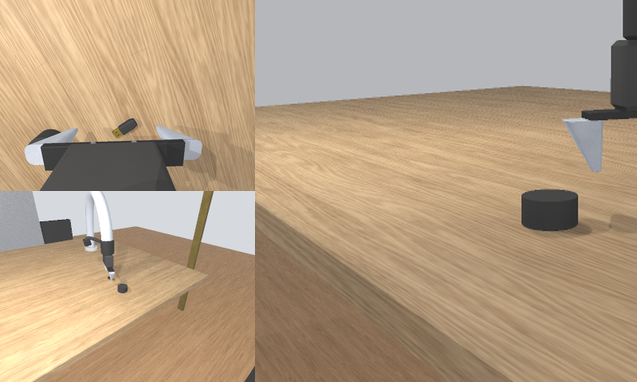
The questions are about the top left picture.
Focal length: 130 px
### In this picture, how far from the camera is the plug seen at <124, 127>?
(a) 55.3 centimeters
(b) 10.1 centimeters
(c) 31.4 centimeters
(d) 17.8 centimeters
d

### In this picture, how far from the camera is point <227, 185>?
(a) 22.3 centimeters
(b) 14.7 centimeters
a

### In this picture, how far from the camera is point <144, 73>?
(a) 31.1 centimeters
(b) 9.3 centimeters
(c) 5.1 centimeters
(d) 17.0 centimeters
d

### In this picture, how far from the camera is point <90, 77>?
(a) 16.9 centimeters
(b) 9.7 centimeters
a

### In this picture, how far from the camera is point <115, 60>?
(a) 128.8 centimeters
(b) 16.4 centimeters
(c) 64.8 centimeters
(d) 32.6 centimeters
b

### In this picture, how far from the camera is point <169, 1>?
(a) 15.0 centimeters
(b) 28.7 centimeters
a

